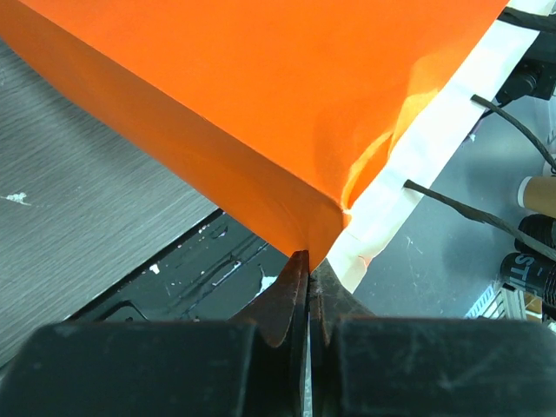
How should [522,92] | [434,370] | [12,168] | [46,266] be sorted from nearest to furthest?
[434,370] < [12,168] < [46,266] < [522,92]

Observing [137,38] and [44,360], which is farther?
[137,38]

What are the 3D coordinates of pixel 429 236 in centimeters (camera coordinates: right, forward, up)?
(23.6, 56.4, -4.4)

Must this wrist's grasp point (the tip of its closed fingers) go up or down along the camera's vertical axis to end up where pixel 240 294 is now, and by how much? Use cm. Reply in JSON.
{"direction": "down", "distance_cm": 7.3}

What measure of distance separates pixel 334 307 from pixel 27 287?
0.998 feet

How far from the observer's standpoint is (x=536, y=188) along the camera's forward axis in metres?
0.668

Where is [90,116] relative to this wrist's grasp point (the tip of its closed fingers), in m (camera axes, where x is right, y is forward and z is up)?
(-0.155, 0.154, 0.090)

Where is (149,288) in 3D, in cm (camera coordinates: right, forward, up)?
(-11.6, 35.4, -7.4)

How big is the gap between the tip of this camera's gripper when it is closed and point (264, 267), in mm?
268

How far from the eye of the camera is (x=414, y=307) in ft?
1.900

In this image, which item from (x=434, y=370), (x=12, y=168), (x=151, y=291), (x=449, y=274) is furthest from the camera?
(x=449, y=274)

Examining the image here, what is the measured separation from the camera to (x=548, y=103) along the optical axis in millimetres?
688

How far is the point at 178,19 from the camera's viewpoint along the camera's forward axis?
0.114 metres

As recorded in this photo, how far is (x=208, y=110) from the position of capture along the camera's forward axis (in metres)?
0.102

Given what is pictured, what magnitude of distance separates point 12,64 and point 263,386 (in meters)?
0.312

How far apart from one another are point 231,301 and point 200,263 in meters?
0.057

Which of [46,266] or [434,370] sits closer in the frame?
[434,370]

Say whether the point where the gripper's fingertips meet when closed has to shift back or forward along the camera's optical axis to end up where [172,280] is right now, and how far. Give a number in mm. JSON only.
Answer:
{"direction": "forward", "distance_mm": 215}

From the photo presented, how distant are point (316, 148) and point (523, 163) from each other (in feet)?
2.493

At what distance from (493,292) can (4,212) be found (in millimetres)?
780

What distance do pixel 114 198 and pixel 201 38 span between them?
0.245 meters

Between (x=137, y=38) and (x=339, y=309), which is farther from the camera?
(x=137, y=38)

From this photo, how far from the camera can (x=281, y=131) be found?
0.095 metres

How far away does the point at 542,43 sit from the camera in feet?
1.275

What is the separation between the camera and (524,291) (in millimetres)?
680

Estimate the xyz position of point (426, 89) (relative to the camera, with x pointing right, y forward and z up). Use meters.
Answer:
(0.039, 0.095, 0.031)

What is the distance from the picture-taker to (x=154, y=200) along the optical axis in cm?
34.1
